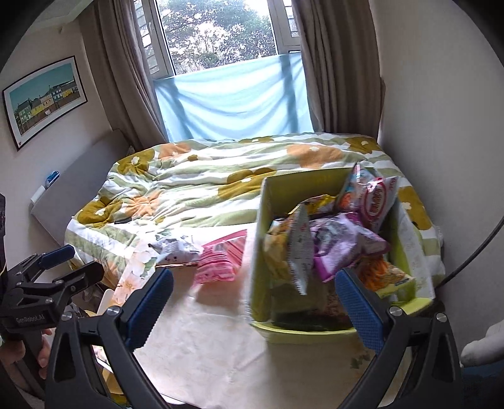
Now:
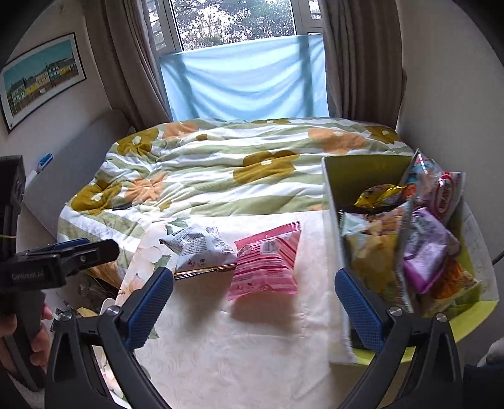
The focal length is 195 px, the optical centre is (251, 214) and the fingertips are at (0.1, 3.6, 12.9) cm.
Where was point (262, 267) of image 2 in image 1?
[213, 261]
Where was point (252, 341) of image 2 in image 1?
[208, 319]
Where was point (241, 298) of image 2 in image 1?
[203, 286]
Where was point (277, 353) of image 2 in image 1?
[226, 330]
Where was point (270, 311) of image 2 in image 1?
[224, 297]
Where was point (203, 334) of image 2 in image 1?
[175, 313]
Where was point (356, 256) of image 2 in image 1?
[264, 251]
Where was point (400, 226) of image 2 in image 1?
[291, 228]
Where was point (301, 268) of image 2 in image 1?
[249, 265]
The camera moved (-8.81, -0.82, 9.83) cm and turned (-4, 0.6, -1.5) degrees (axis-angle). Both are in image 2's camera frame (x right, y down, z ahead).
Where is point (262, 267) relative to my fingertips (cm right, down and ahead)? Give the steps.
Same point in image 1: (213, 261)
Lens distortion: small
Without the rotation = (213, 261) rotated by (4, -0.6, 1.5) degrees = (210, 246)
Disparity in x = 210 - 262 = -52 px
Pixels from centre = 210 - 251 = -41 px
Depth = (focal length · move right - pixels from centre · move ahead) / disparity = (195 · (-8.81) - (-41) · 9.83) / (-52) = (-1717.95 - (-403.03)) / (-52) = -1314.92 / (-52) = 25.3 cm
Right of the camera ≈ 1.4 cm
Down from the camera ≈ 7.1 cm
From the fingertips = (right, down, depth) - fingertips = (1.4, 7.1, 25.3) - (0.1, 3.6, 12.9) = (1.3, 3.5, 12.4) cm
Is that point where the fingertips would close? no
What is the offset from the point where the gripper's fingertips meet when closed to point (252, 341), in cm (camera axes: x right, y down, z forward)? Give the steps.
Same point in image 1: (208, 319)
Lens distortion: too large to triangulate
Estimated depth ≈ 22.8 cm
Right of the camera ≈ 0.0 cm
Down from the camera ≈ 17.7 cm
From the fingertips = (right, down, depth) - fingertips = (0.0, 17.7, 22.8) - (0.1, 3.6, 12.9) = (-0.1, 14.1, 9.9) cm
Is that point where the fingertips would close? no
